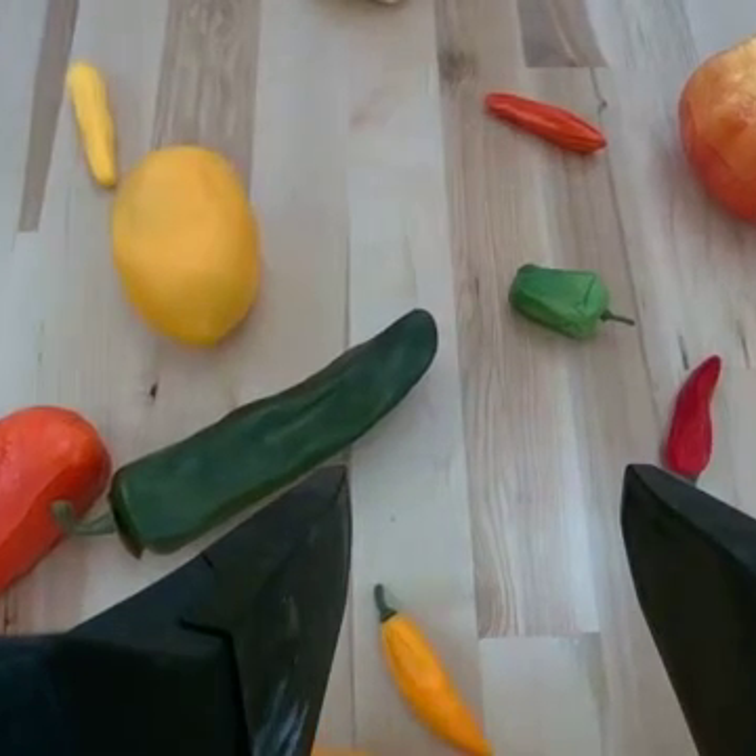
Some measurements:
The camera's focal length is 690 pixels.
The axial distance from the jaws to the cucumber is 0.114 meters.
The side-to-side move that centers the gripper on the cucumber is 0.060 meters left.
